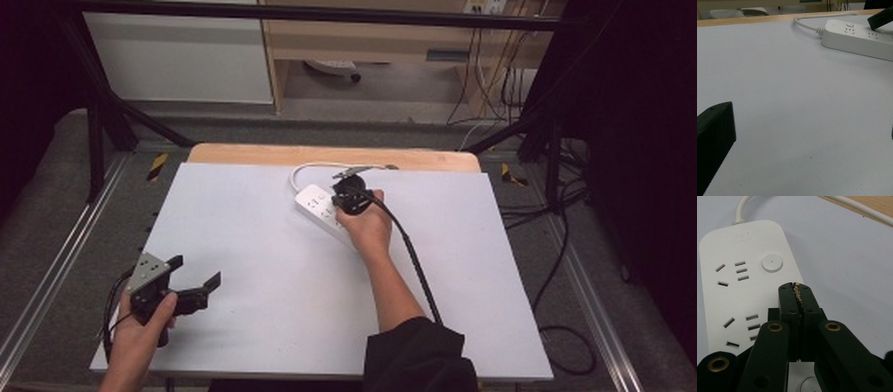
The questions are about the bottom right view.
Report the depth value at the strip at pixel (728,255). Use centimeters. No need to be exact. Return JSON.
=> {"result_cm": 13}
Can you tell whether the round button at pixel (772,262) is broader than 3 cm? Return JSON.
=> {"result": false}
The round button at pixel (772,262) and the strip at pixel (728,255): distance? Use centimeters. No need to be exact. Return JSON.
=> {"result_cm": 3}
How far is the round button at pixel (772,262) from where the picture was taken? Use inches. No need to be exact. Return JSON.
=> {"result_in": 5}
